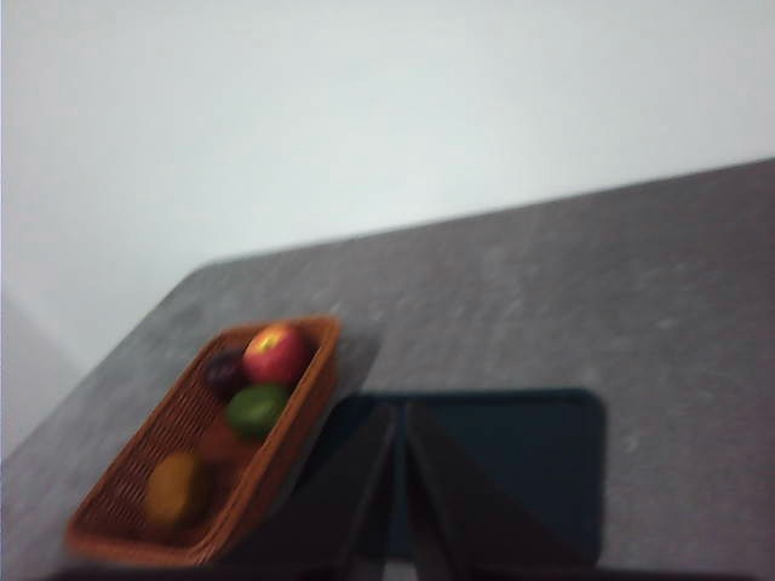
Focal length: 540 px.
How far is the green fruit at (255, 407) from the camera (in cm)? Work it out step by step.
Real size ≈ 5.7 cm
Edges: (239, 433), (272, 383)
Apparent size = √((272 − 239)² + (433 − 383)²) = 60 px
Distance from the camera = focal length × real size / apparent size = 540 × 5.7 / 60 = 51.3 cm
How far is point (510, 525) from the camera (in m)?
0.074
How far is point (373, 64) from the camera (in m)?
0.723
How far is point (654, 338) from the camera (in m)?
0.493
